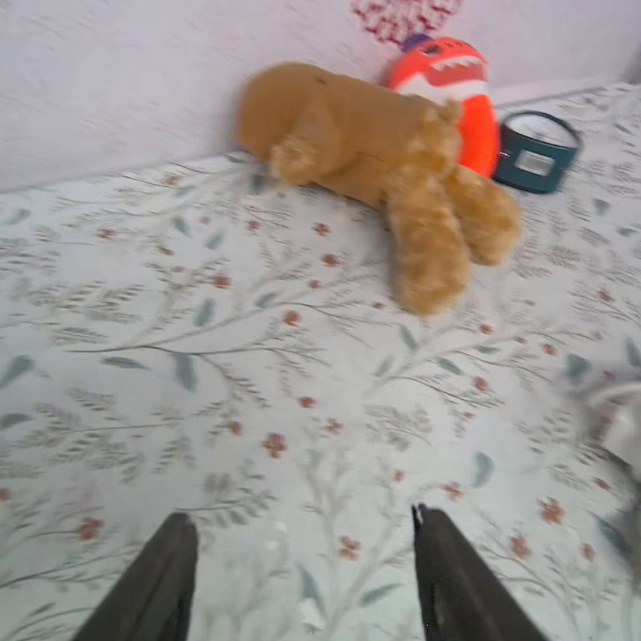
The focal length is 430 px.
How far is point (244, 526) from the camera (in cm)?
27.7
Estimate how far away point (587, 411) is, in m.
0.340
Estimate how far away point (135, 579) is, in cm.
7.4
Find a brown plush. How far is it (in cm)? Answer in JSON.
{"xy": [335, 130], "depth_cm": 38.0}
